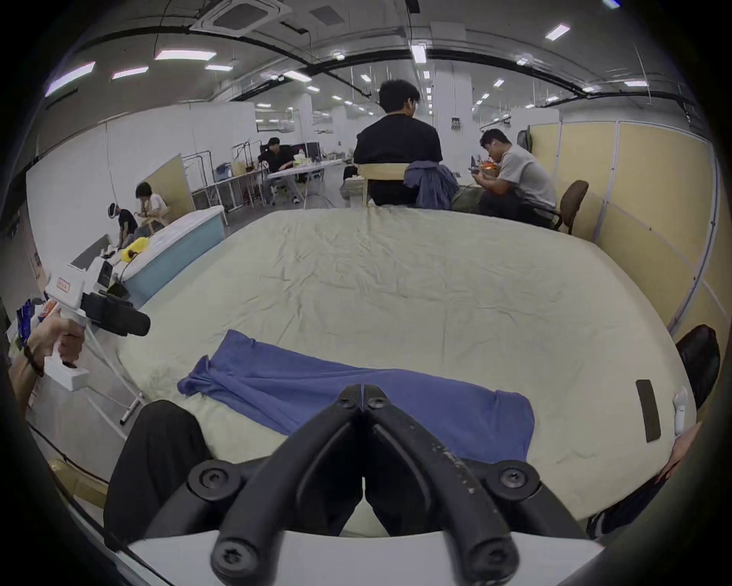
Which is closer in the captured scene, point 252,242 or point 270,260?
point 270,260

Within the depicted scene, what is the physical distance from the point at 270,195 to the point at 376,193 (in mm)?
3501

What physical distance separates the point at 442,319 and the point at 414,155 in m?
0.956

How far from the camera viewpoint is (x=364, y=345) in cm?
38.8

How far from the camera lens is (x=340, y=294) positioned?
513 millimetres

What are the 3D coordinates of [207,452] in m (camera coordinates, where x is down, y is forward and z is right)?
(0.249, 0.217, -0.250)

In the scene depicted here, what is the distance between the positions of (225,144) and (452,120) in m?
5.870

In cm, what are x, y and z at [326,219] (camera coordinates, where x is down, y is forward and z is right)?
(-35.6, 98.2, -19.1)

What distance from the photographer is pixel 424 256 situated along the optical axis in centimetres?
62.9

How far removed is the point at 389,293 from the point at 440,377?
0.242m

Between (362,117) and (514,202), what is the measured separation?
658.1 cm

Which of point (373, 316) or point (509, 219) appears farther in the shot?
point (509, 219)

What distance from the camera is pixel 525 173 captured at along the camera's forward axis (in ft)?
3.300

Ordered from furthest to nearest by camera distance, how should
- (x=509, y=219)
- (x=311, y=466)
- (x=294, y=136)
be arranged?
(x=294, y=136) → (x=509, y=219) → (x=311, y=466)

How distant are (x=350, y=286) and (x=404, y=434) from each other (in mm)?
480

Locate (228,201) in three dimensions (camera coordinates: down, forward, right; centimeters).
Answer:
(-202.1, 382.7, -301.7)

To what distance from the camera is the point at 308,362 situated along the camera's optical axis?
360 mm

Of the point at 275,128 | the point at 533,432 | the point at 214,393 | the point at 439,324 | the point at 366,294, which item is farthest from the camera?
the point at 275,128

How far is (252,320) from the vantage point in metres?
0.460

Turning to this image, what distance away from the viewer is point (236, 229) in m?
2.827

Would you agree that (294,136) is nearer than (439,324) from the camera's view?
No

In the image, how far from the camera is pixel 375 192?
1.290 meters

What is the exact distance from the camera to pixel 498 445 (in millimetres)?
206
